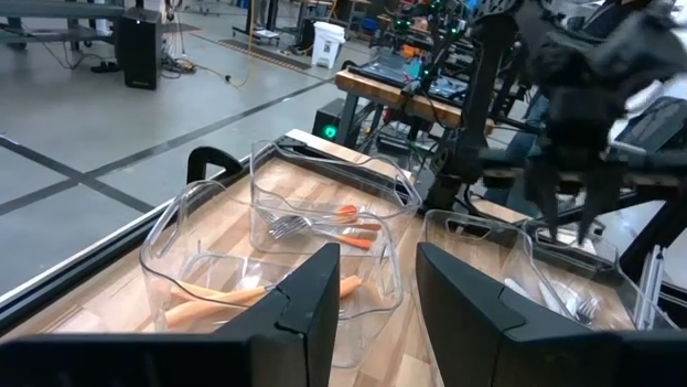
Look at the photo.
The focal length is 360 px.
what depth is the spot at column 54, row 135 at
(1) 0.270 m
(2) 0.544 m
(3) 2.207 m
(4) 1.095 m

3

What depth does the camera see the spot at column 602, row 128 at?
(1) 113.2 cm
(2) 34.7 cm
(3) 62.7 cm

2

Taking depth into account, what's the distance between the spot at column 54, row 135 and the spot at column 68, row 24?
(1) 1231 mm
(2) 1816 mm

2

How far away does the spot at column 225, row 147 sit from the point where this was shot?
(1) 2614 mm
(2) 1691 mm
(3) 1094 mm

1

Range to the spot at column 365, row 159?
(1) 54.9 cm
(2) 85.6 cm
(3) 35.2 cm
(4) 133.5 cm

2

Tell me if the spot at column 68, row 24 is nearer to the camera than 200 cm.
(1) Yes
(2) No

2

